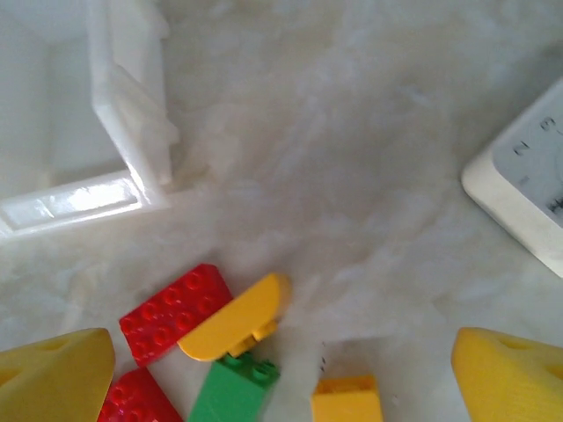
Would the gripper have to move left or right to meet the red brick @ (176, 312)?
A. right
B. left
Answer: B
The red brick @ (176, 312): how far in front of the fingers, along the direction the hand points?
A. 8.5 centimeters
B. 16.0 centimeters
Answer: A
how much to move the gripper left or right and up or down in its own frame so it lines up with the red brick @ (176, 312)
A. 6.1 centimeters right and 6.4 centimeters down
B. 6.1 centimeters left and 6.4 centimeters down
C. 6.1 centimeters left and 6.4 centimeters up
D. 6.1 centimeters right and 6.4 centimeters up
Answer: B
